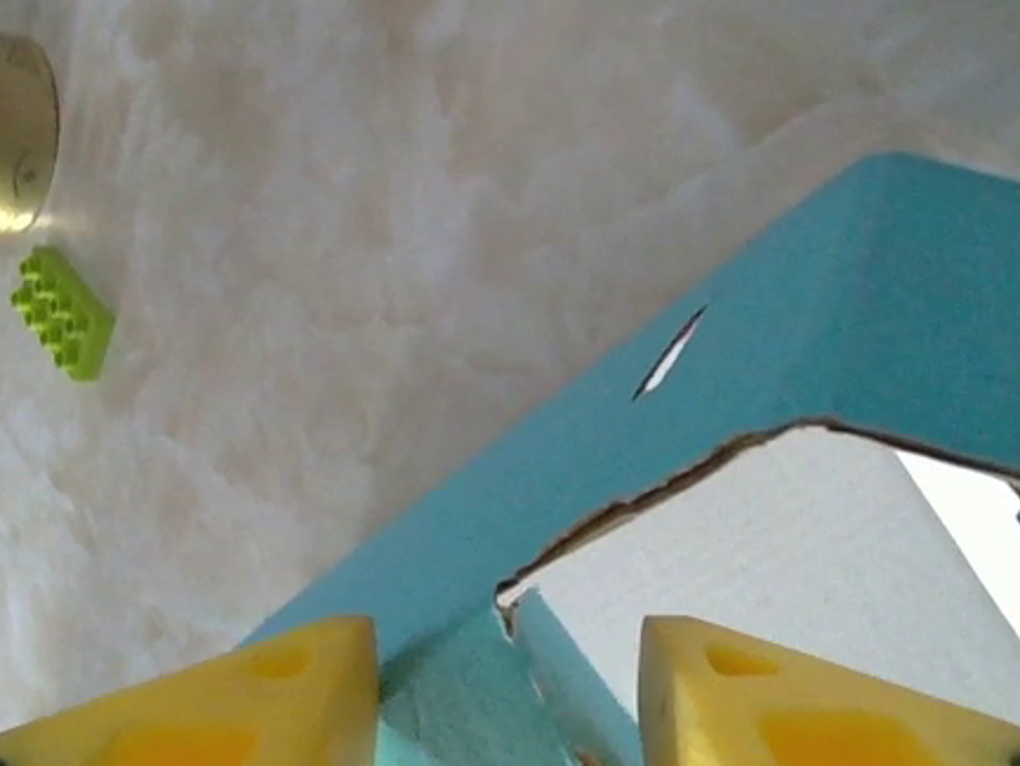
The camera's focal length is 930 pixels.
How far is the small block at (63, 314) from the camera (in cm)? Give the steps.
Actual size ≈ 3.2 cm
Edges: (38, 336), (93, 290)
Size in the image = √((93 − 38)² + (336 − 290)²) = 72 px
Distance from the camera = focal length × actual size / size in the image = 930 × 3.2 / 72 = 41.3 cm
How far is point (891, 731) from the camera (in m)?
0.07
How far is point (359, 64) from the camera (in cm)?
29.2
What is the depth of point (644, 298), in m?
0.23
